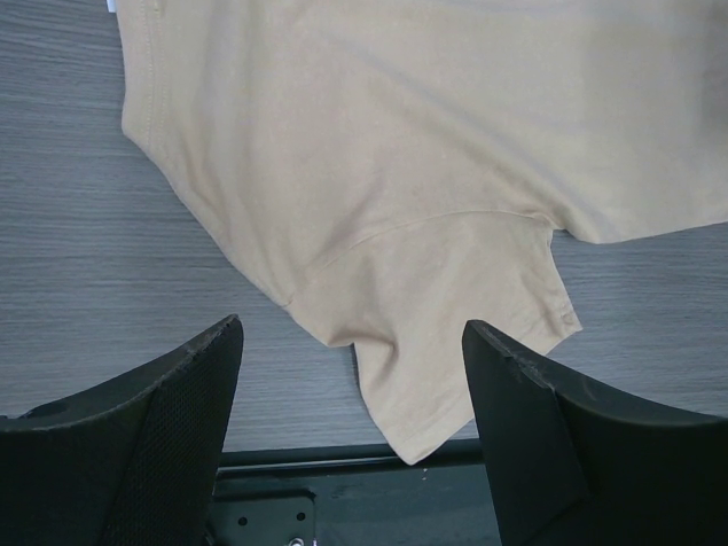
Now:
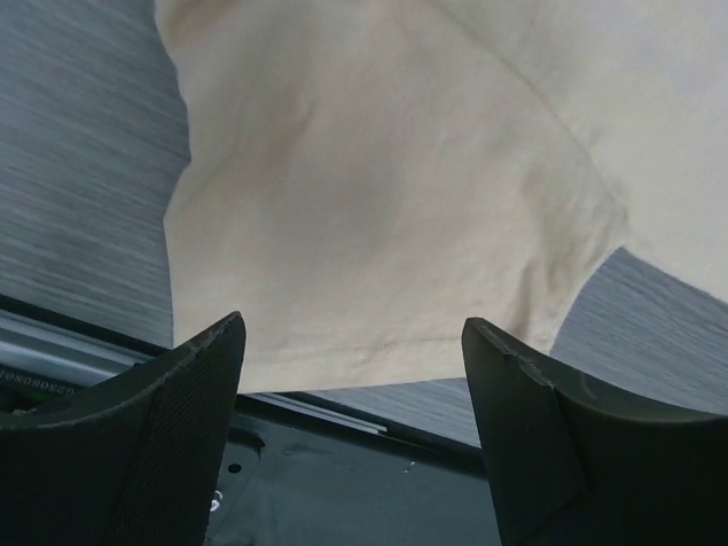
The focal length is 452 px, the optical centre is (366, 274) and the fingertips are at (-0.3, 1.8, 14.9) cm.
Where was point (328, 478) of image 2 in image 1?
[373, 505]
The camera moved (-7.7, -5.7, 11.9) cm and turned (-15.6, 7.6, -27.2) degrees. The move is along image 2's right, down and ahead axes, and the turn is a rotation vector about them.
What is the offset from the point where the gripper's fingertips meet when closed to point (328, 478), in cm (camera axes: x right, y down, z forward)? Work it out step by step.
Match in image 1: (373, 505)
Lens distortion: small
Without the rotation = (373, 505) rotated by (15.6, -7.6, 27.2) degrees = (245, 339)
Shift in y = 339 − 478 = -139 px
Pixels from centre = 339 − 274 = 65 px
Depth = (focal length × move down − pixels from centre × move ahead) ÷ shift = (452 × (-5.7) − 65 × 11.9) ÷ (-139) = (-2576.4 − 773.5) ÷ (-139) = -3349.9 ÷ (-139) = 24.1 cm
Right of the camera = (x − centre x) × depth ÷ focal length = (328 − 366) × 24.1 ÷ 452 = -2.0 cm
Down from the camera = (y − centre y) × depth ÷ focal length = (478 − 274) × 24.1 ÷ 452 = 10.9 cm
From the fingertips = (right, down, depth) − fingertips = (-2.0, 10.9, 24.1) − (-0.3, 1.8, 14.9) = (-1.7, 9.1, 9.2) cm
Is that point where the fingertips would close? no
